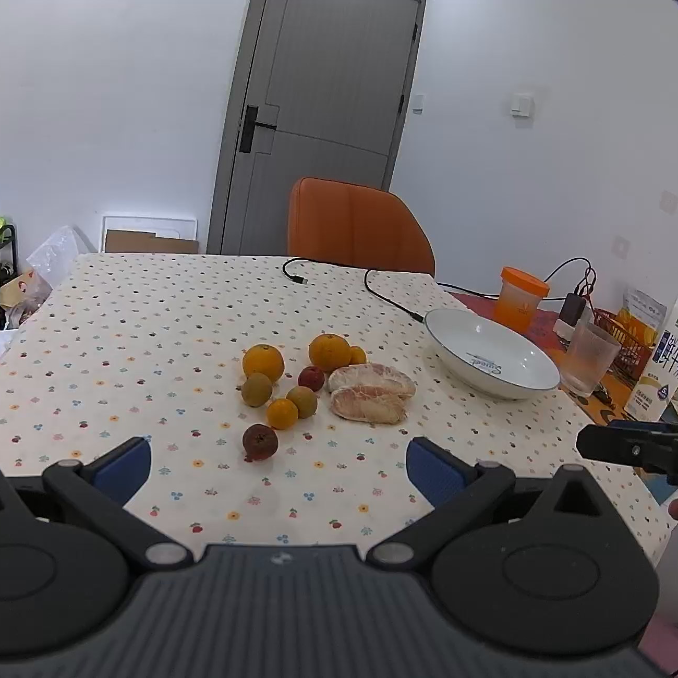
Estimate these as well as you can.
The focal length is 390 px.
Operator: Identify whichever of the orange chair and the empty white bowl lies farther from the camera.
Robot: the orange chair
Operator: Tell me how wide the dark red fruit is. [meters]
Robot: 0.026 m
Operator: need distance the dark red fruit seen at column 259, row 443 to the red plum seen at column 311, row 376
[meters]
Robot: 0.112 m
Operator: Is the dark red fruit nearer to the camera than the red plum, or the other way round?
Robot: the dark red fruit
